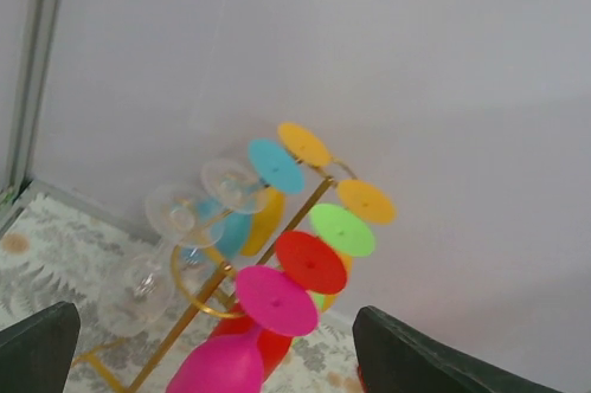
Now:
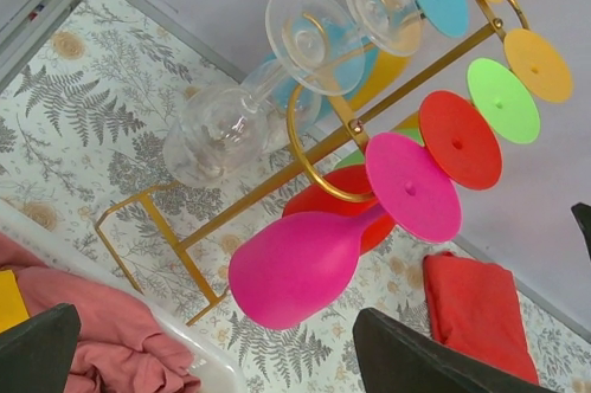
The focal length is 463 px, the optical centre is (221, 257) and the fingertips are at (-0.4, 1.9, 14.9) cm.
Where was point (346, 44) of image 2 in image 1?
[210, 213]
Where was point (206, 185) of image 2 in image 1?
[140, 334]
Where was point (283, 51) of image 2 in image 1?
[163, 226]
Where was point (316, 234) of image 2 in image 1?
[222, 353]
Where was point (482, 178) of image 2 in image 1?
[333, 285]
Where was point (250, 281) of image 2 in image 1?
out of view
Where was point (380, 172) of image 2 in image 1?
[248, 294]
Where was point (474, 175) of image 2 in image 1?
[326, 284]
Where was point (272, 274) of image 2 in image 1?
out of view
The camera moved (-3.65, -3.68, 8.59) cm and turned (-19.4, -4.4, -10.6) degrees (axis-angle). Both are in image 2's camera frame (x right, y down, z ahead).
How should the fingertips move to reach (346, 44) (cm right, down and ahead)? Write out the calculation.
Match in image 1: (210, 213)
Lens distortion: small
Corrected for the turn = (210, 213) rotated by (19.4, 4.4, 10.6) degrees = (271, 45)
Shift in x = 271 - 346 = -75 px
Pixels from centre = 271 - 221 = 50 px
Depth = (focal length * move right - pixels from centre * move ahead) / shift = (463 * (-3.65) - 50 * 8.59) / (-75) = (-1689.95 - 429.5) / (-75) = -2119.45 / (-75) = 28.3 cm
Right of the camera: about 7.7 cm
Down from the camera: about -13.2 cm
Offset = (right, down, depth) - fingertips = (7.7, -13.2, 28.3) - (-0.4, 1.9, 14.9) = (8.1, -15.1, 13.4) cm
If I closed now, would that point be between the fingertips? no
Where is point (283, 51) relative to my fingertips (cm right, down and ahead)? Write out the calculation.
Match in image 1: (163, 226)
Lens distortion: small
Corrected for the turn = (163, 226) rotated by (19.4, 4.4, 10.6) degrees = (218, 52)
Shift in x = 218 - 283 = -65 px
Pixels from centre = 218 - 221 = -3 px
Depth = (focal length * move right - pixels from centre * move ahead) / shift = (463 * (-3.65) - (-3) * 8.59) / (-65) = (-1689.95 - (-25.77)) / (-65) = -1664.18 / (-65) = 25.6 cm
Right of the camera = (x - centre x) * depth / focal length = (283 - 221) * 25.6 / 463 = 3.4 cm
Down from the camera = (y - centre y) * depth / focal length = (51 - 257) * 25.6 / 463 = -11.4 cm
Offset = (right, down, depth) - fingertips = (3.4, -11.4, 25.6) - (-0.4, 1.9, 14.9) = (3.8, -13.3, 10.7) cm
If I closed now, would that point be between the fingertips? no
